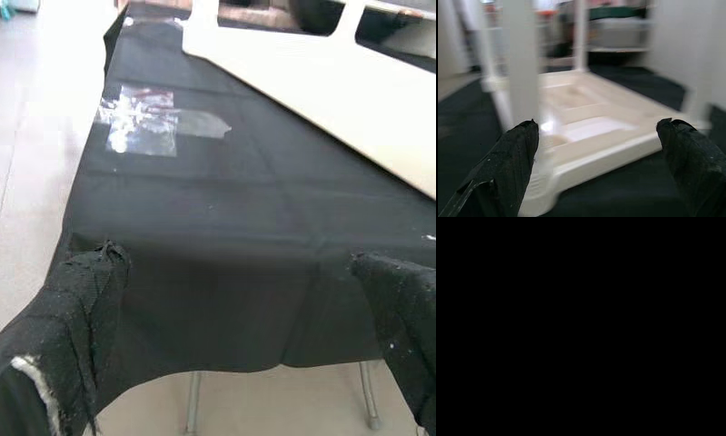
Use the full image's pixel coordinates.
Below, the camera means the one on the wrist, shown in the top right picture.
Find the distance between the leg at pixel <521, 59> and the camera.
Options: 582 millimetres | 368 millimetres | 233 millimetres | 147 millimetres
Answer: 147 millimetres
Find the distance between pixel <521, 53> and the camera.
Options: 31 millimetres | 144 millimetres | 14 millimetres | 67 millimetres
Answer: 144 millimetres
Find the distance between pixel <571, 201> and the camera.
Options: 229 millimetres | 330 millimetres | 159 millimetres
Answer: 229 millimetres
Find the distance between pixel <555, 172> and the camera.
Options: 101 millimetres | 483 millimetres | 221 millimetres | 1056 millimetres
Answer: 221 millimetres
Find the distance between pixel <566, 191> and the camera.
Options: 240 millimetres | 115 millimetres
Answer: 240 millimetres
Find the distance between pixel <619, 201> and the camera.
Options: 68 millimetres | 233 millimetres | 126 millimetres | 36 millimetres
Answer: 233 millimetres
